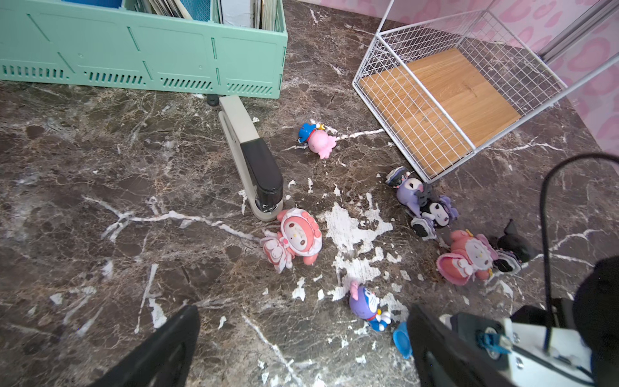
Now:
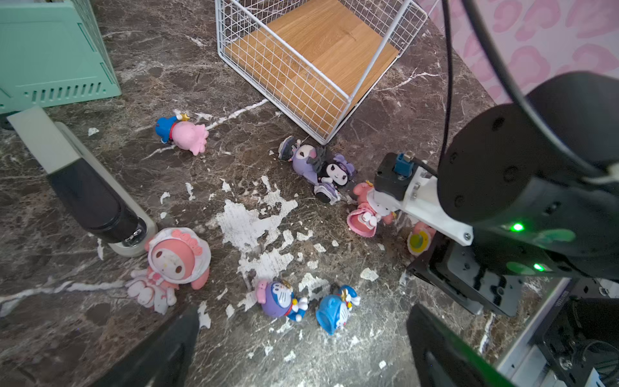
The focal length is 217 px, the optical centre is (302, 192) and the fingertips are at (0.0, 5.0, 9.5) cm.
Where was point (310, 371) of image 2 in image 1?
[376, 382]
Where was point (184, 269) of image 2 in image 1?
[306, 244]
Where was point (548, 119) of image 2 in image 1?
out of view
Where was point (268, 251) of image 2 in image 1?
[360, 259]
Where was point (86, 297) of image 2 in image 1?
[228, 237]
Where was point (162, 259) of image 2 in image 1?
[293, 230]
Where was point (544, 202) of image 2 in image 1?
out of view
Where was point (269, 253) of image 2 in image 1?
[361, 261]
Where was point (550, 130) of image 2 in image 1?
out of view
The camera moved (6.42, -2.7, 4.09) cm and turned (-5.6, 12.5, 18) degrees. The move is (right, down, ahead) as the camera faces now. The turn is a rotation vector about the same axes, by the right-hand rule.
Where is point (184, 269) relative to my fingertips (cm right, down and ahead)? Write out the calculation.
Match in image 1: (306, 244)
Lens distortion: small
Without the rotation = (306, 244) rotated by (5.6, -12.5, -18) degrees = (272, 226)
Shift in x = 272 - 184 = 88 px
Pixels from centre = 272 - 302 = -30 px
Depth = (focal length · move right - pixels from centre · move ahead) / shift = (217 · 6.42 - (-30) · 4.09) / 88 = (1393.14 - (-122.7)) / 88 = 1515.84 / 88 = 17.2 cm
Right of the camera ≈ -9.3 cm
Down from the camera ≈ 5.7 cm
From the fingertips = (right, down, depth) - fingertips = (-9.3, 5.7, 17.2) - (0.0, 5.0, 9.5) = (-9.3, 0.7, 7.7) cm
Between the fingers? no
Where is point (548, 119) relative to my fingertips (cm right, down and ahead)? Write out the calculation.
Match in image 1: out of view, so can't triangulate
Estimated depth ≈ 8.4 cm
Right of the camera = (x - centre x) · depth / focal length = (548 - 302) · 8.4 / 217 = 9.5 cm
Down from the camera = (y - centre y) · depth / focal length = (119 - 192) · 8.4 / 217 = -2.8 cm
From the fingertips = (right, down, depth) - fingertips = (9.5, -2.8, 8.4) - (0.0, 5.0, 9.5) = (9.5, -7.8, -1.1) cm
Between the fingers? no
